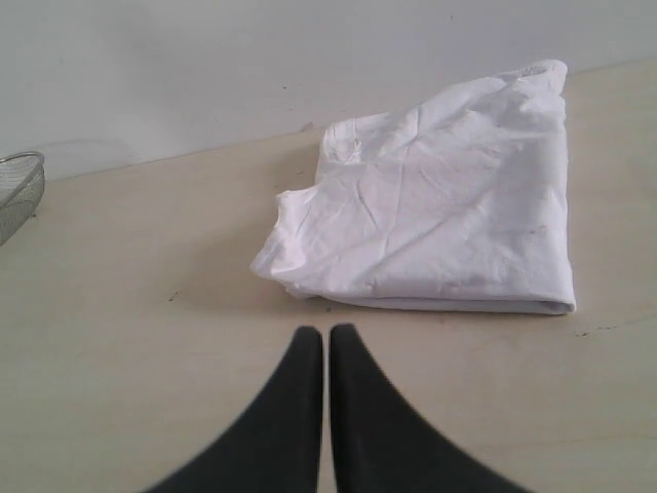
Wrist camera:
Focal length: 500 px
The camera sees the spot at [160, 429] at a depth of 352 mm.
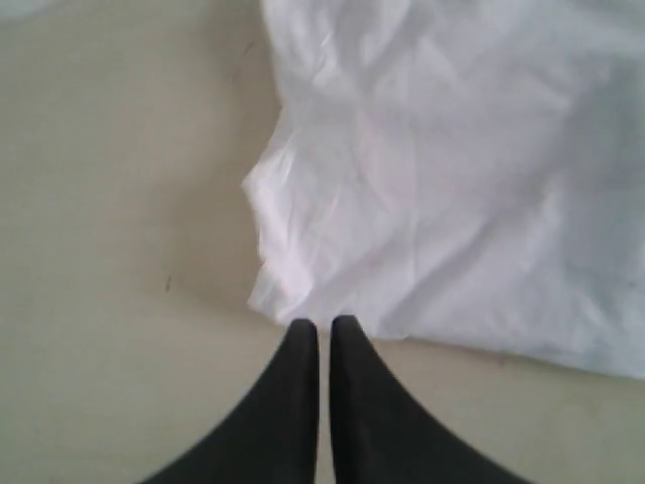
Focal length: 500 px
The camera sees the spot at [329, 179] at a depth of 313 mm.
